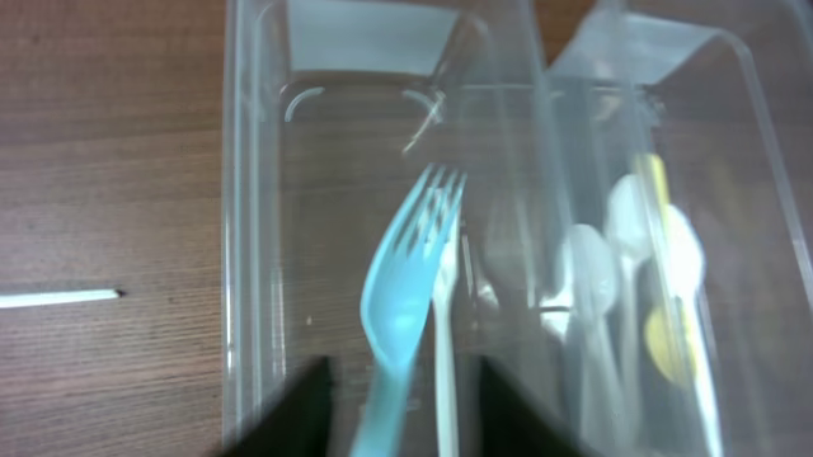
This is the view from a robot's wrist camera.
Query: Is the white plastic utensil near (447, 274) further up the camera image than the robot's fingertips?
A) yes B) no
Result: A
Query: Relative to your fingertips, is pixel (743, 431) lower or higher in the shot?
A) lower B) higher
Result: A
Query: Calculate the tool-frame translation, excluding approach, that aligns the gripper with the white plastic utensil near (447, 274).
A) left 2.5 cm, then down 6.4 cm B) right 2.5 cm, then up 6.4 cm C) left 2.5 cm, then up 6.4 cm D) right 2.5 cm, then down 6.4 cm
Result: D
